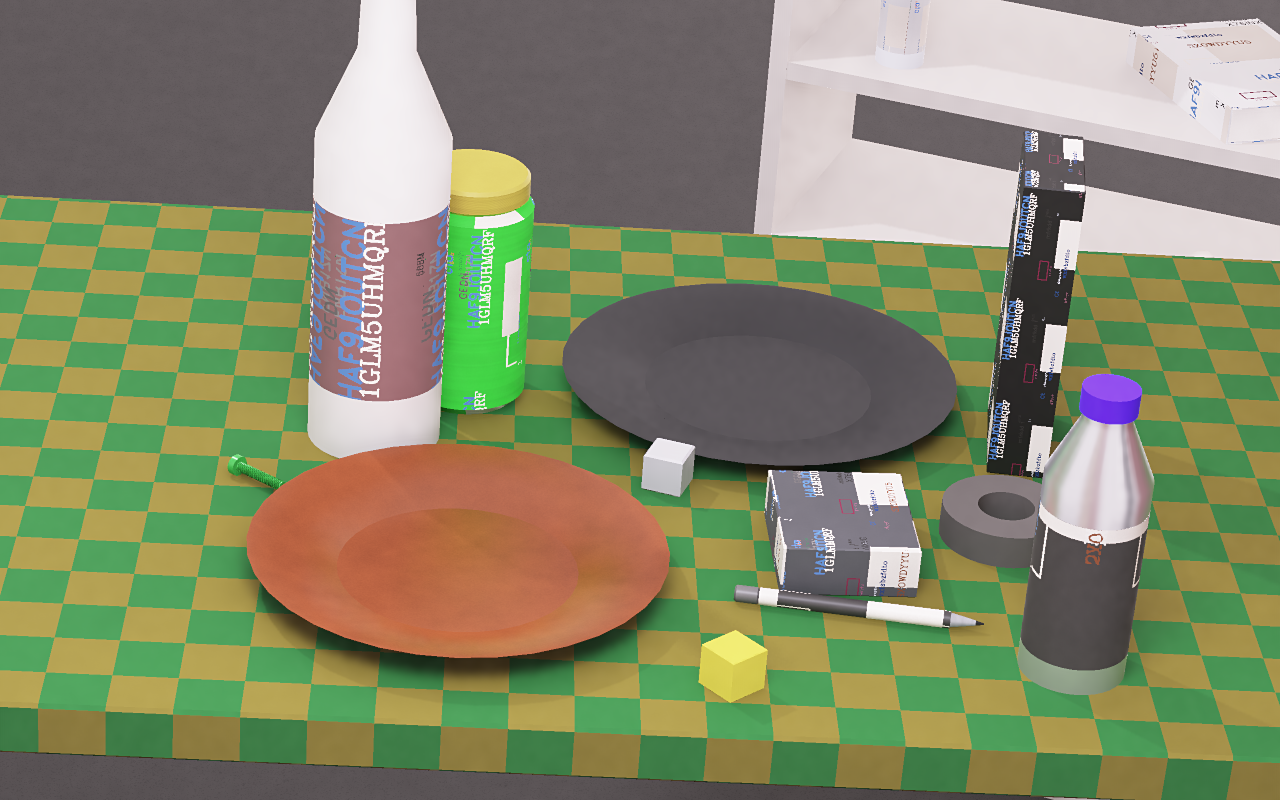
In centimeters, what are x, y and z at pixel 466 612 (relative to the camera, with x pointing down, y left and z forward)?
(11.2, 9.1, 177.2)

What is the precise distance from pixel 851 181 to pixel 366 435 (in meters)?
1.437

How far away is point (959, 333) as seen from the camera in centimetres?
211.6

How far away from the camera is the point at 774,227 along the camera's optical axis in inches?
124.57

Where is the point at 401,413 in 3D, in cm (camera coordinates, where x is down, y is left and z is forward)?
(0.8, 13.5, 190.6)

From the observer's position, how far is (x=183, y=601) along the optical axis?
5.809 feet

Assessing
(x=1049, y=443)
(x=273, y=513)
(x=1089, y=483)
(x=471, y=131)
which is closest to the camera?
(x=1089, y=483)

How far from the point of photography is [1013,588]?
1841 mm

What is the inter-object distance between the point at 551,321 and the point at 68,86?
108.72 inches

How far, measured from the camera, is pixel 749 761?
1.700m

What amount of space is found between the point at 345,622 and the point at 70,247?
0.501 m

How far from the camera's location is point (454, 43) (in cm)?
496.2

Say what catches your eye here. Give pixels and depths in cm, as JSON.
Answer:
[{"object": "box", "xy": [1035, 303], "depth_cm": 190.3}, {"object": "bolt", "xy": [242, 466], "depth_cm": 188.8}]

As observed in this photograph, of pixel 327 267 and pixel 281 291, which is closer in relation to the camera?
pixel 327 267

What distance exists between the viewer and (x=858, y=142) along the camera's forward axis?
3.366m

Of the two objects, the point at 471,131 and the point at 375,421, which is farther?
the point at 471,131

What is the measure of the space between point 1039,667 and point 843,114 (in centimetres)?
162.6

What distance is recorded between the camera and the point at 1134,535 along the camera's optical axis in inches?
67.39
